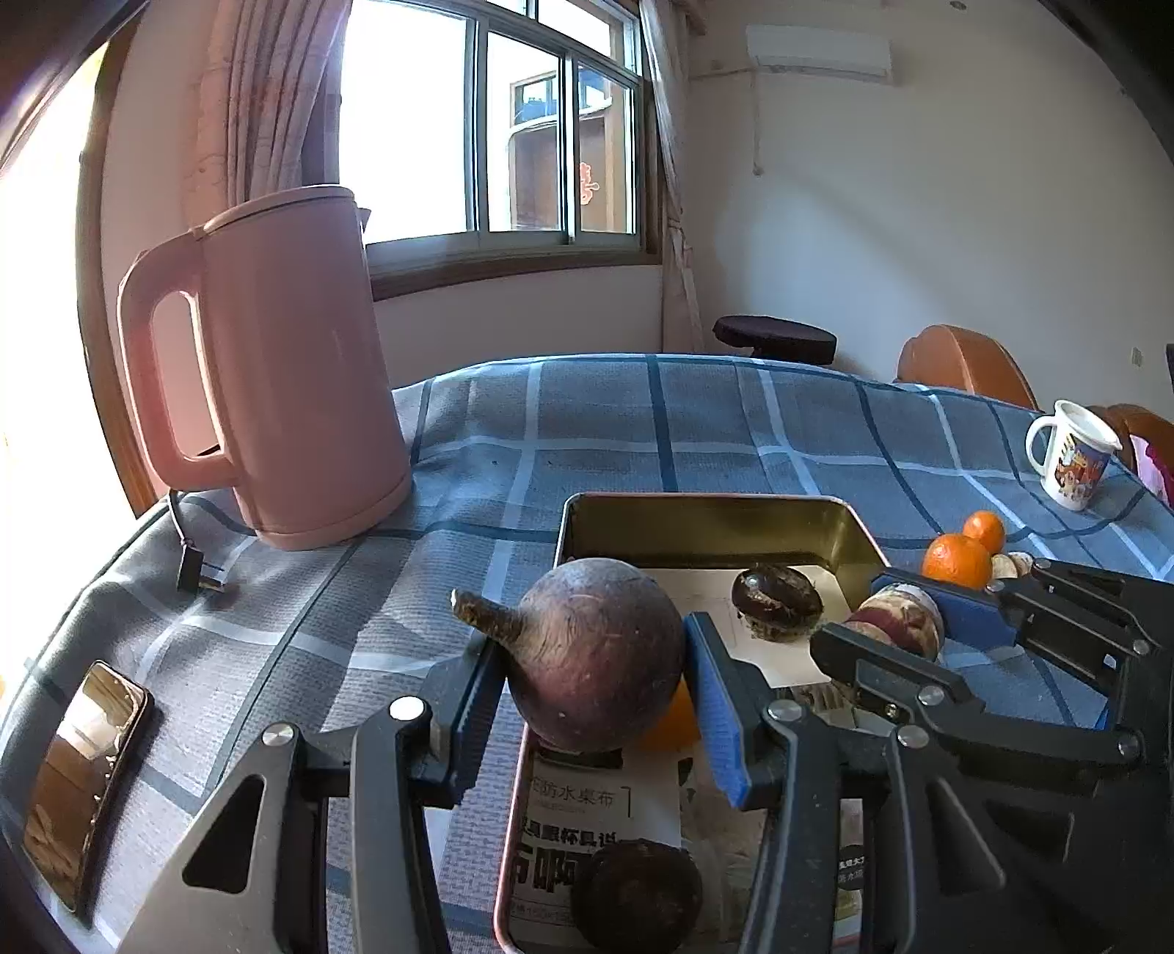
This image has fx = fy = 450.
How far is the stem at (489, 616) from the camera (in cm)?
10.8
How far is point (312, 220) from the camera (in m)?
0.186
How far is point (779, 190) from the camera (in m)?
1.877
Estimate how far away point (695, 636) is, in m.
0.106
